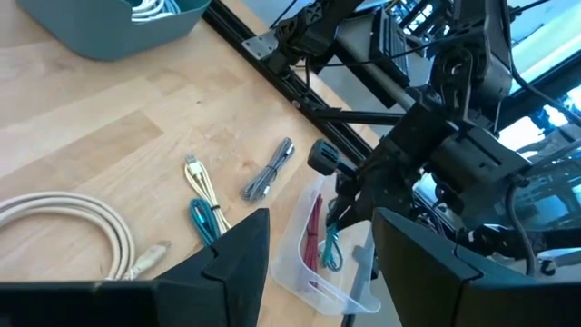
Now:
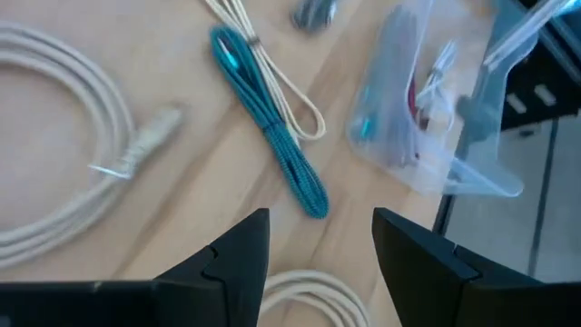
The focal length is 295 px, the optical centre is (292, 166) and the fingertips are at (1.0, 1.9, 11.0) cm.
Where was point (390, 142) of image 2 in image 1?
[296, 274]
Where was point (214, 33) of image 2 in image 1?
[193, 202]
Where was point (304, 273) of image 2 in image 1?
out of view
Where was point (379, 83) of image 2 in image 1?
[292, 234]
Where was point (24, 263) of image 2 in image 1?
out of view
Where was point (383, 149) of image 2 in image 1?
[294, 279]
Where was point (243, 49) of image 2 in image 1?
[209, 212]
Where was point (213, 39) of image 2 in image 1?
[191, 205]
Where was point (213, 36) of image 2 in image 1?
[191, 204]
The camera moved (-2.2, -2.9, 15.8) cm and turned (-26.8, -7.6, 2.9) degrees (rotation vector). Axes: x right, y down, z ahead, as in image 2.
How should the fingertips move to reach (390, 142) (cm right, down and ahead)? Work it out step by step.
In image 1: (296, 274)
Lens distortion: small
Corrected for the turn = (296, 274) rotated by (26.8, 7.6, -2.9) degrees = (337, 130)
Disparity in x = 337 - 390 = -53 px
Pixels from centre = 337 - 292 = 45 px
Depth = (focal length · move right - pixels from centre · move ahead) / disparity = (295 · (-2.2) - 45 · 15.8) / (-53) = (-649 - 711) / (-53) = -1360 / (-53) = 25.7 cm
Right of the camera = (x - centre x) · depth / focal length = (390 - 292) · 25.7 / 295 = 8.5 cm
Down from the camera = (y - centre y) · depth / focal length = (142 - 166) · 25.7 / 295 = -2.1 cm
From the fingertips = (right, down, depth) - fingertips = (8.5, -2.1, 25.7) - (1.0, 1.9, 11.0) = (7.5, -4.0, 14.7) cm
Between the fingers? no
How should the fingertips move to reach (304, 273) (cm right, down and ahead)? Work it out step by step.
In image 1: out of view, so can't triangulate
Estimated depth ≈ 22.1 cm
Right of the camera = (x - centre x) · depth / focal length = (304 - 292) · 22.1 / 295 = 0.9 cm
Down from the camera = (y - centre y) · depth / focal length = (273 - 166) · 22.1 / 295 = 8.0 cm
From the fingertips = (right, down, depth) - fingertips = (0.9, 8.0, 22.1) - (1.0, 1.9, 11.0) = (-0.1, 6.1, 11.1) cm
Between the fingers? no
